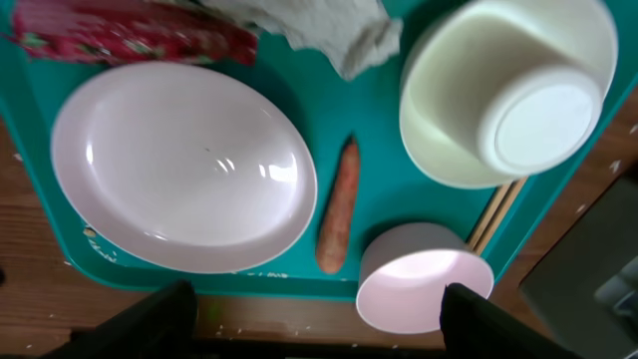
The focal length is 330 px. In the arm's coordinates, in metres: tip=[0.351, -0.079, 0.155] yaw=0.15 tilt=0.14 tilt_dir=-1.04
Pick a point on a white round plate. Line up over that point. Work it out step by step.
White round plate: pixel (184, 168)
Where the gripper would land: (307, 102)
Gap right in the image ≈ -0.095 m
Gap up in the image ≈ -0.048 m
Image right, in the arm's axes = (cos(yaw), sin(yaw)) = (cos(0.15), sin(0.15)) = (0.989, 0.149)
Image up, in the arm's axes = (-sin(yaw), cos(yaw)) = (-0.149, 0.989)
Move = gap right × image right + gap up × image up = -0.095 × (0.989, 0.149) + (-0.048) × (-0.149, 0.989) = (-0.087, -0.062) m
New position = tip + move = (0.351, -0.079) + (-0.087, -0.062) = (0.264, -0.141) m
Length of the move = √((-0.087)² + (-0.062)²) = 0.107 m
Lined up already (within 0.02 m)? 0.107 ≥ 0.02, so no
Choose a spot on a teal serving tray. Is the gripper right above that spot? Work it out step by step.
Teal serving tray: pixel (333, 108)
Where the gripper would land: (307, 102)
Gap right in the image ≈ 0.019 m
Gap up in the image ≈ -0.004 m
Image right, in the arm's axes = (cos(yaw), sin(yaw)) = (cos(0.15), sin(0.15)) = (0.989, 0.149)
Image up, in the arm's axes = (-sin(yaw), cos(yaw)) = (-0.149, 0.989)
Move = gap right × image right + gap up × image up = 0.019 × (0.989, 0.149) + (-0.004) × (-0.149, 0.989) = (0.019, -0.001) m
New position = tip + move = (0.351, -0.079) + (0.019, -0.001) = (0.370, -0.080) m
Length of the move = √(0.019² + (-0.001)²) = 0.019 m
Lined up (within 0.02 m)? 0.019 < 0.02, so yes
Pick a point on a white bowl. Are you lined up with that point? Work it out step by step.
White bowl: pixel (444, 262)
Where the gripper would land: (307, 102)
Gap right in the image ≈ 0.135 m
Gap up in the image ≈ -0.169 m
Image right, in the arm's axes = (cos(yaw), sin(yaw)) = (cos(0.15), sin(0.15)) = (0.989, 0.149)
Image up, in the arm's axes = (-sin(yaw), cos(yaw)) = (-0.149, 0.989)
Move = gap right × image right + gap up × image up = 0.135 × (0.989, 0.149) + (-0.169) × (-0.149, 0.989) = (0.159, -0.147) m
New position = tip + move = (0.351, -0.079) + (0.159, -0.147) = (0.510, -0.226) m
Length of the move = √(0.159² + (-0.147)²) = 0.217 m
Lined up (within 0.02 m)? 0.217 ≥ 0.02, so no
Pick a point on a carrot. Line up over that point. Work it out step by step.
Carrot: pixel (337, 219)
Where the gripper would land: (307, 102)
Gap right in the image ≈ 0.023 m
Gap up in the image ≈ -0.090 m
Image right, in the arm's axes = (cos(yaw), sin(yaw)) = (cos(0.15), sin(0.15)) = (0.989, 0.149)
Image up, in the arm's axes = (-sin(yaw), cos(yaw)) = (-0.149, 0.989)
Move = gap right × image right + gap up × image up = 0.023 × (0.989, 0.149) + (-0.090) × (-0.149, 0.989) = (0.036, -0.086) m
New position = tip + move = (0.351, -0.079) + (0.036, -0.086) = (0.387, -0.165) m
Length of the move = √(0.036² + (-0.086)²) = 0.093 m
Lined up already (within 0.02 m)? 0.093 ≥ 0.02, so no
